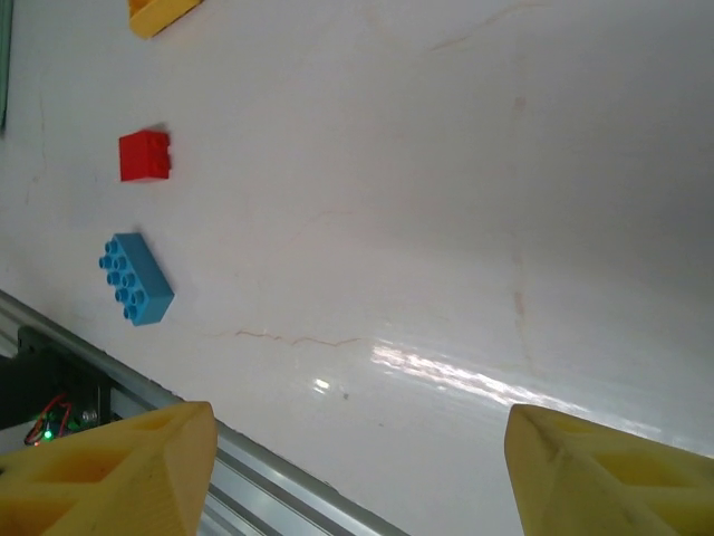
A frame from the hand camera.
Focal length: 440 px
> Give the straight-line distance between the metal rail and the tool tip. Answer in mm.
212 millimeters
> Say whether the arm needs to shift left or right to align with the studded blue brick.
left
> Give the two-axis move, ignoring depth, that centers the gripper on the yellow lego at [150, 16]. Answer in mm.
132 millimeters left / 91 millimeters up
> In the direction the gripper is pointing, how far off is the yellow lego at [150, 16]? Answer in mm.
244 millimeters
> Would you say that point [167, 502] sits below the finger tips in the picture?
yes
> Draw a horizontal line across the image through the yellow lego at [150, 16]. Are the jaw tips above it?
no
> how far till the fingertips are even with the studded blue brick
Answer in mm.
190 millimeters
